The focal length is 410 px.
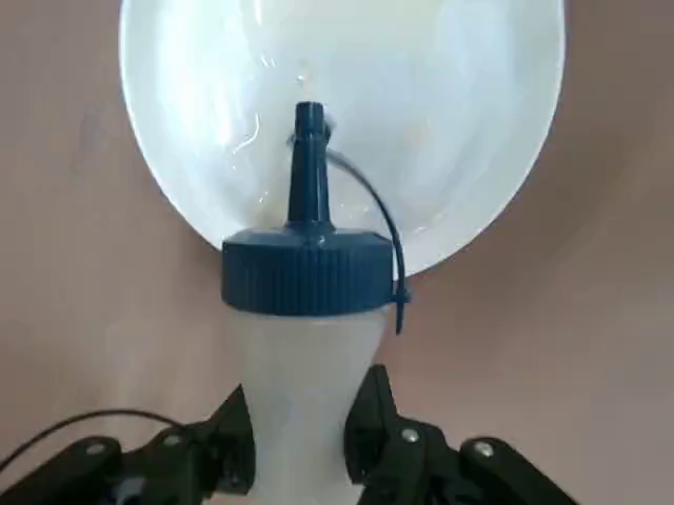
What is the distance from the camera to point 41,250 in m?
0.201

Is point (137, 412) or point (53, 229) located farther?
point (137, 412)

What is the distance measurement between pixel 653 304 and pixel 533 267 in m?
0.106

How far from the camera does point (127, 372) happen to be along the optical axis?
24.1 centimetres

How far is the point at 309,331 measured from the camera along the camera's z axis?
9.9 cm

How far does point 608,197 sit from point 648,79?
0.206ft

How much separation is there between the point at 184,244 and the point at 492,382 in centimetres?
22.6

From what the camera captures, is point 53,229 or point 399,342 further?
point 399,342

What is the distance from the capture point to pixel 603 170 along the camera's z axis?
227 mm

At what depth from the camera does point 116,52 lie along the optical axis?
0.169m

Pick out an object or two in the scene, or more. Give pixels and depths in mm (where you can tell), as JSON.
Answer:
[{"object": "transparent sauce bottle", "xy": [305, 348]}, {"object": "white IKEA plate", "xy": [442, 137], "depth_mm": 200}]

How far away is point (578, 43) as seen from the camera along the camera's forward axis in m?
0.194

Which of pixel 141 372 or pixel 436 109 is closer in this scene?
pixel 436 109

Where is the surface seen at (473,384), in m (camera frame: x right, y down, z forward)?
(0.094, 0.090, 0.287)

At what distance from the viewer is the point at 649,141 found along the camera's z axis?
223 millimetres

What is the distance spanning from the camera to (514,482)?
3.43 inches

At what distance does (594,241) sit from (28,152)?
1.000ft

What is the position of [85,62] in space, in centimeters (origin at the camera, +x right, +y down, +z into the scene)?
(-10.6, -8.1, 16.9)
